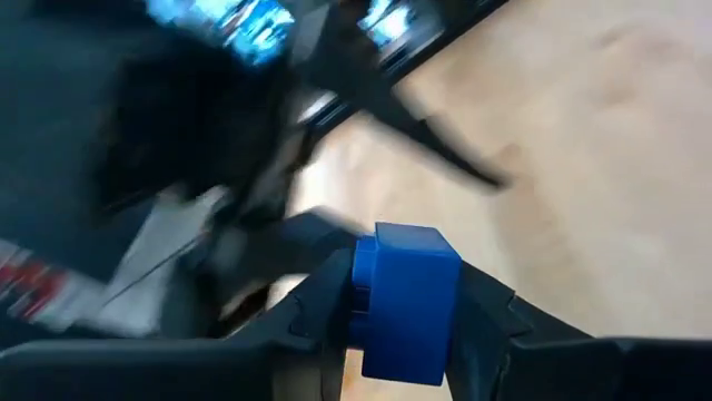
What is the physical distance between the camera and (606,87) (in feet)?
1.025

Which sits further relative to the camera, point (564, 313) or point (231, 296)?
point (564, 313)

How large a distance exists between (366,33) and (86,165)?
93mm

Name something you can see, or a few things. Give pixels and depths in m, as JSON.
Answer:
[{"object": "blue block", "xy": [405, 301], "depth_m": 0.083}]

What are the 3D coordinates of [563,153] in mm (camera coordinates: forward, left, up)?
(303, -173, 43)

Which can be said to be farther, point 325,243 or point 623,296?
point 623,296

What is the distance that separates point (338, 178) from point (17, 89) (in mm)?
459

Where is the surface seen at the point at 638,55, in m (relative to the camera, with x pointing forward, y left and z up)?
(0.309, -0.242, 0.129)

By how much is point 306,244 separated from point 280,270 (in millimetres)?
14

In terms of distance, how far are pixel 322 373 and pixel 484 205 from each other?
0.292 meters

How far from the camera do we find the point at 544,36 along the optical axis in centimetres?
41.0

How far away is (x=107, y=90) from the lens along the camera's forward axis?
3.47 inches

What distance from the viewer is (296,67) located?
115 mm

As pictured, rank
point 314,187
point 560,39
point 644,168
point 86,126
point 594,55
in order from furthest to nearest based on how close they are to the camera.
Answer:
point 314,187 → point 560,39 → point 594,55 → point 644,168 → point 86,126

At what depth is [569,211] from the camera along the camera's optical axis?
0.270m

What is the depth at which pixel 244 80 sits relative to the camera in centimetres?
12.7

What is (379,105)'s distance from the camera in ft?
0.381

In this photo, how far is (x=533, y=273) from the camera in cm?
26.1
